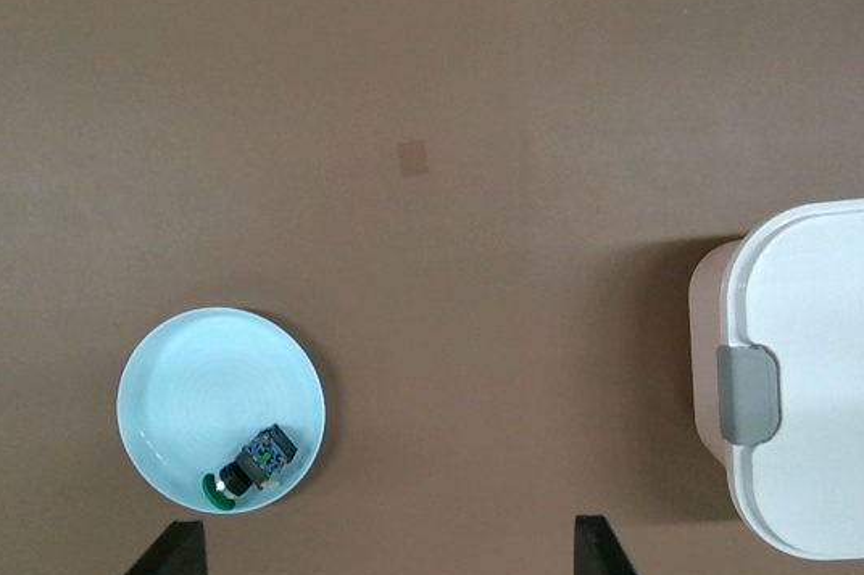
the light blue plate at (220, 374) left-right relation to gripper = left
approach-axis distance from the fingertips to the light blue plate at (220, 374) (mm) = 392
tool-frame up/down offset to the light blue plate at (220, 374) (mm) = 45 down
